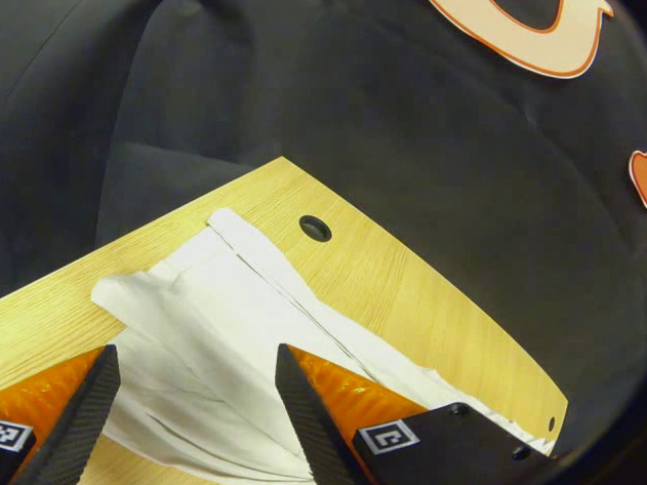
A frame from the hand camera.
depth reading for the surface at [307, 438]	99 mm
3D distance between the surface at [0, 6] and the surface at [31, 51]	85 mm
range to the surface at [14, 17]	149 mm
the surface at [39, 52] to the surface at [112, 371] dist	400 mm
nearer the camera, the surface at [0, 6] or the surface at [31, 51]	the surface at [0, 6]
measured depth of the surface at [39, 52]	208 mm
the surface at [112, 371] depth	112 mm
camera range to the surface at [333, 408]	100 mm
